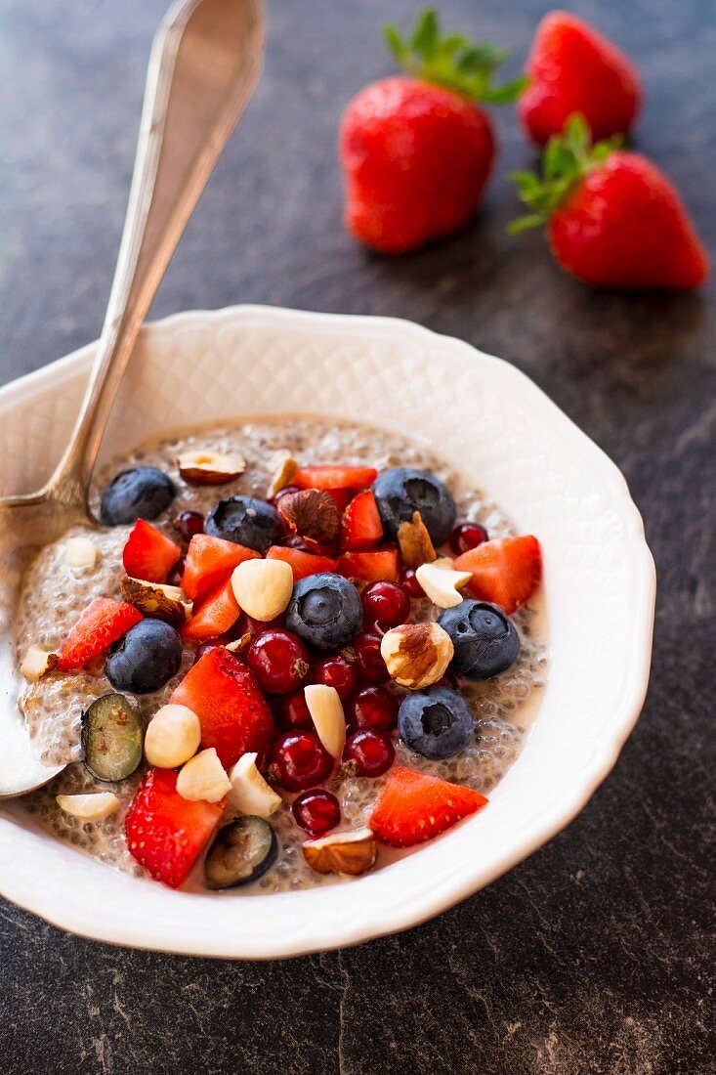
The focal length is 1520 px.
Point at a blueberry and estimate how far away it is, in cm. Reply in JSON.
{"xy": [413, 498], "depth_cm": 25.4}
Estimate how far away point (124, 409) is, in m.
0.273
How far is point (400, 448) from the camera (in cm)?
27.1
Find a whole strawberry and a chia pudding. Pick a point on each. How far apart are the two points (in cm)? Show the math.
Whole strawberry: pixel (421, 140), depth ≈ 31.8 cm
Chia pudding: pixel (343, 778), depth ≈ 23.4 cm
Difference across the image ≈ 12.1 cm
Depth difference = 31.8 − 23.4 = 8.4 cm
Distance = √(difference across the image² + depth difference²) = √(12.1² + 8.4²) = 14.7 cm
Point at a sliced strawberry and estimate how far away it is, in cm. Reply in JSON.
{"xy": [226, 706], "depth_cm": 23.2}
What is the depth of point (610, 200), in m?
0.312
